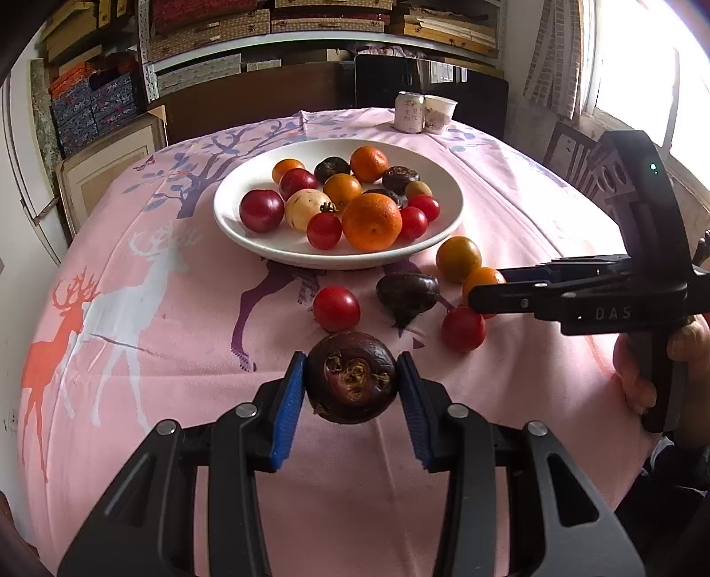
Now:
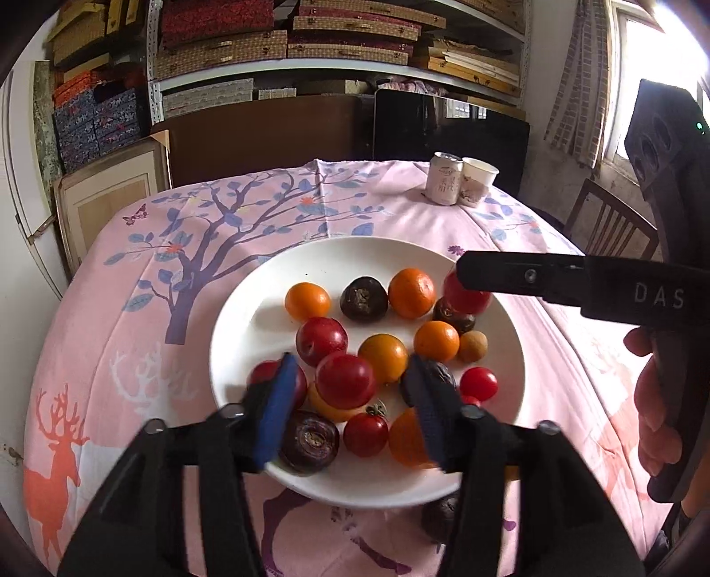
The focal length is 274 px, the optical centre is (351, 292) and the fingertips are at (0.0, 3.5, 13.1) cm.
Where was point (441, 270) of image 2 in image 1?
[395, 154]
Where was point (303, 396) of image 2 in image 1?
[281, 213]
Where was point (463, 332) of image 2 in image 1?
[410, 181]
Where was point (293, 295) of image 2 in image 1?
[276, 168]
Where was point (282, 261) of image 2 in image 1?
[269, 155]
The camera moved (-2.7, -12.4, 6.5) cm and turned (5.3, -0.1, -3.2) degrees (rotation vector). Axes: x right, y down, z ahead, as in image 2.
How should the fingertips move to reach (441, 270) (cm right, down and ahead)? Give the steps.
Match in image 1: (395, 154)
Lens distortion: too large to triangulate
Depth by eye ≈ 27.9 cm
Right of the camera ≈ 9.6 cm
Down from the camera ≈ -2.4 cm
Offset = (right, down, depth) - fingertips = (9.6, -2.4, 27.9) - (0.0, 3.5, 13.1) = (9.6, -5.9, 14.8) cm
Between the fingers? no
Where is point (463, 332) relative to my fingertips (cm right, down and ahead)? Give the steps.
Match in image 1: (410, 181)
Lens distortion: too large to triangulate
Depth by eye ≈ 22.6 cm
Right of the camera ≈ 10.0 cm
Down from the camera ≈ 3.5 cm
Offset = (right, down, depth) - fingertips = (10.0, 3.5, 22.6) - (0.0, 3.5, 13.1) = (10.0, 0.0, 9.5) cm
Between the fingers? no
